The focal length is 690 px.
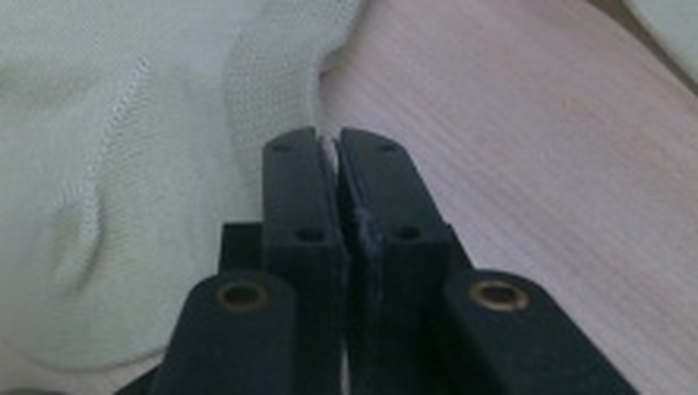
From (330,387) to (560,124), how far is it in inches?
3.13

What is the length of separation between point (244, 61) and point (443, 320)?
68 mm

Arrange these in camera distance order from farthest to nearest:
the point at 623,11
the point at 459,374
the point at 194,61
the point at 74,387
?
the point at 623,11 > the point at 194,61 > the point at 74,387 > the point at 459,374

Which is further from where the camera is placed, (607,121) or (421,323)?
(607,121)

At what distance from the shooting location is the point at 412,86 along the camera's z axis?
137 mm

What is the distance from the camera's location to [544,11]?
0.473 ft

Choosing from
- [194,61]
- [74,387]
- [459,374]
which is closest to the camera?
[459,374]

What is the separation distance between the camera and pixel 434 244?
7.5 centimetres

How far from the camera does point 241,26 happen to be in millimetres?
128

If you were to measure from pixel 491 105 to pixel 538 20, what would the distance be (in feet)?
0.074

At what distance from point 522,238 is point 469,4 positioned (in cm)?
5.0

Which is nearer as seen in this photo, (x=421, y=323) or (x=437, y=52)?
(x=421, y=323)

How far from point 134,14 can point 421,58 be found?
5.8cm

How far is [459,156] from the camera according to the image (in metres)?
0.132

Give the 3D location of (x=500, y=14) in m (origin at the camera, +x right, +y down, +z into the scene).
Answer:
(0.031, -0.038, 0.143)

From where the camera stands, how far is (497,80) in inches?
5.43

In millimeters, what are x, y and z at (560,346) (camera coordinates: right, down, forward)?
(19, 13, 65)

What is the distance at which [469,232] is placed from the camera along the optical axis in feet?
0.419

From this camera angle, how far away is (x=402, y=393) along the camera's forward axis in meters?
0.079

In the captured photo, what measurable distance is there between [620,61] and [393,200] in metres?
0.080

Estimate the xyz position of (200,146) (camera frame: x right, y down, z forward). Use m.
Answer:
(-0.025, -0.009, 0.114)

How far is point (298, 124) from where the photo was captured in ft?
0.377
